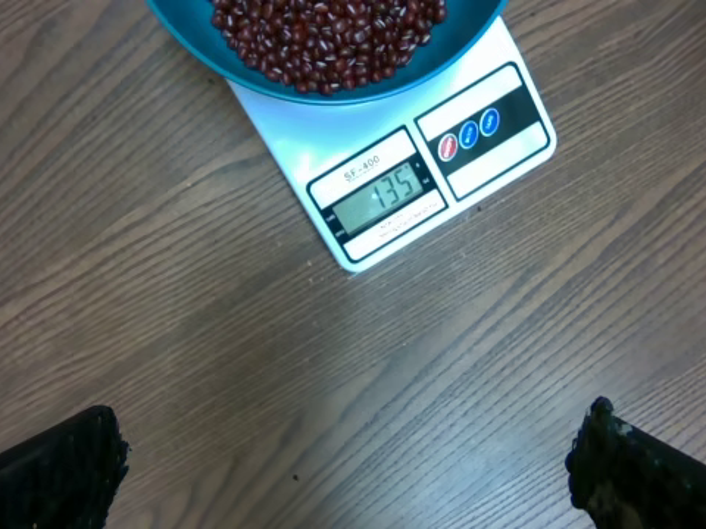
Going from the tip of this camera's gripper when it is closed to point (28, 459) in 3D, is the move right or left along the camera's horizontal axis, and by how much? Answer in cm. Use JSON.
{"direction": "left", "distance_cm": 4.9}

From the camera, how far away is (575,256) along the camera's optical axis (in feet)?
1.025

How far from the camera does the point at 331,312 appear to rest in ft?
1.008

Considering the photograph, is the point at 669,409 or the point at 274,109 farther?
the point at 669,409

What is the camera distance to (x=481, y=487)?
1.071ft

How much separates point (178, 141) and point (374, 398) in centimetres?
20.4

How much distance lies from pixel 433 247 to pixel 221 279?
136mm

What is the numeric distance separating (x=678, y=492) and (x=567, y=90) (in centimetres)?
28.7

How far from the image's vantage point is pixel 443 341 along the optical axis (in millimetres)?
314

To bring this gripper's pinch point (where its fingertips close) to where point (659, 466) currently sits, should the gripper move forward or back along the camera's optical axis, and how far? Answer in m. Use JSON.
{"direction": "back", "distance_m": 0.023}

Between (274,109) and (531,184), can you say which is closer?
(274,109)

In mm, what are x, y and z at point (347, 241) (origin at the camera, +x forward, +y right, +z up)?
(287, -3, 14)

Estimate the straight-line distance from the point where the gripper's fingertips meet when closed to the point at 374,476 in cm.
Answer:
25.1

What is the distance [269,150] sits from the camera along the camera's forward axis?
0.899 feet

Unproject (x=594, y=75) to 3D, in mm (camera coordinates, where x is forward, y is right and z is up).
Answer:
(301, 154, 120)

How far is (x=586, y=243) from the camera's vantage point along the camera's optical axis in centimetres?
31.2

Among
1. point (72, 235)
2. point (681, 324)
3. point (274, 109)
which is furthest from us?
point (681, 324)

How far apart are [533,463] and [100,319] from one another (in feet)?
0.991

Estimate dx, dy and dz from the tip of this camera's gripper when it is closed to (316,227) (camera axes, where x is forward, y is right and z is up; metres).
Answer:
(0.188, -0.021, 0.056)

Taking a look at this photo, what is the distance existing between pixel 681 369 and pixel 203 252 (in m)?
0.332

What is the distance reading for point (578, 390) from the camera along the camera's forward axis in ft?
1.059

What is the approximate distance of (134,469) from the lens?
1.021ft

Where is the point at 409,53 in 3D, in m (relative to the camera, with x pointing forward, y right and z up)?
(0.244, 0.029, 0.108)

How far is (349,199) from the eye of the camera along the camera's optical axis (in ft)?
0.925

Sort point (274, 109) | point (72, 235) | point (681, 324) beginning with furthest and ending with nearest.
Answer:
point (681, 324)
point (72, 235)
point (274, 109)

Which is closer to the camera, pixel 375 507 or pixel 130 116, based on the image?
pixel 130 116

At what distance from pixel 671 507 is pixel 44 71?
348 millimetres
